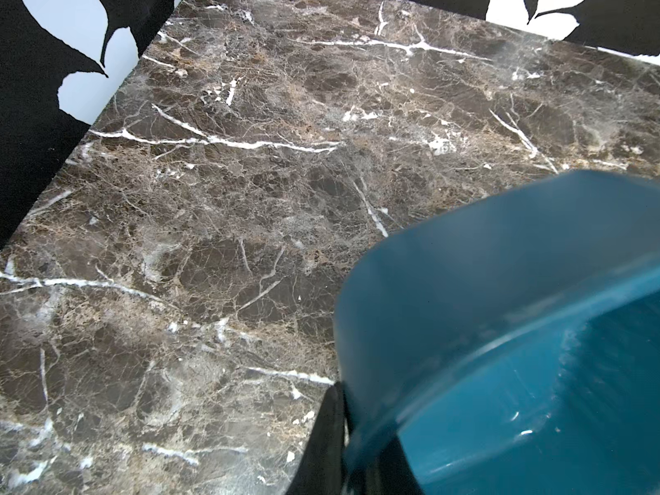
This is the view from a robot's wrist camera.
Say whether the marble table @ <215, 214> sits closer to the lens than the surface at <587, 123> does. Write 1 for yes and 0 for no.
1

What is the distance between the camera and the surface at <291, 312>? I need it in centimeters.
26.6 centimeters

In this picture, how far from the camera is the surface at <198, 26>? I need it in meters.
0.385 meters

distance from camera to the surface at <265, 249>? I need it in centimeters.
28.5 centimeters

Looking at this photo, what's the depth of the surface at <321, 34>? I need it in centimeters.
38.6 centimeters

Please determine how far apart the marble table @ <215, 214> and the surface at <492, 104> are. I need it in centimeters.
36.7 centimeters

